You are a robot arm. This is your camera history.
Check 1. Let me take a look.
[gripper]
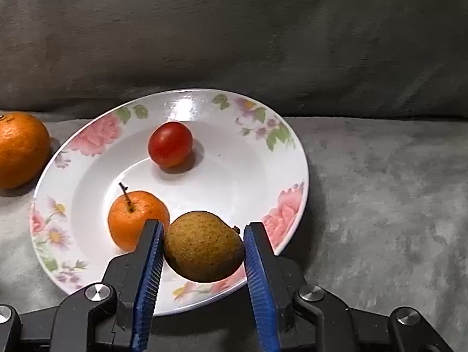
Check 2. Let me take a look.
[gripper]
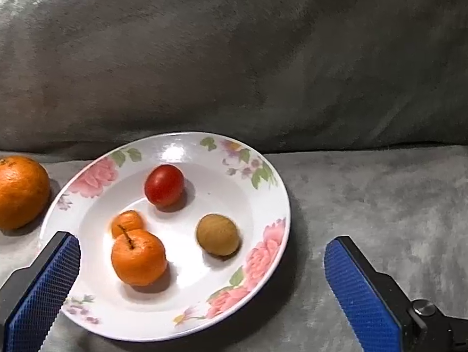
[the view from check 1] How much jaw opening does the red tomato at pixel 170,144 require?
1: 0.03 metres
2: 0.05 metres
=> 1: 0.03 metres
